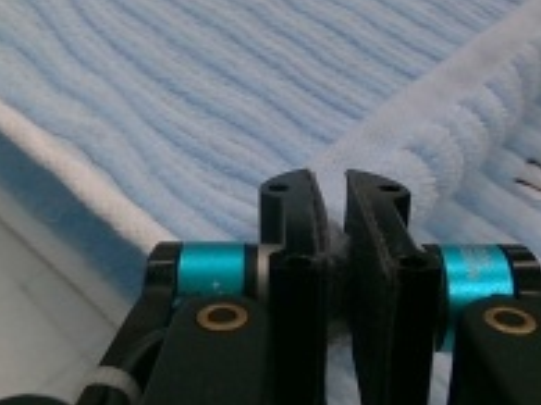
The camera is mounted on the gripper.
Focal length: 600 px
> How far would I have to move to get from point (317, 400) to point (217, 18) in a straight line in centimeters? Digits only.
17.3
> How far would I have to move to get from point (228, 253) to point (325, 256) in a straight line in centimeters? Digits only.
1.4
> How far would I have to move to get from point (37, 37) to point (54, 278) in a straight line in centimeters? Digits only.
9.3
> Depth check: which is nearer the camera, point (37, 37) or point (317, 400)?
point (317, 400)
> Is point (325, 256) or point (217, 18) the nearer one?
point (325, 256)
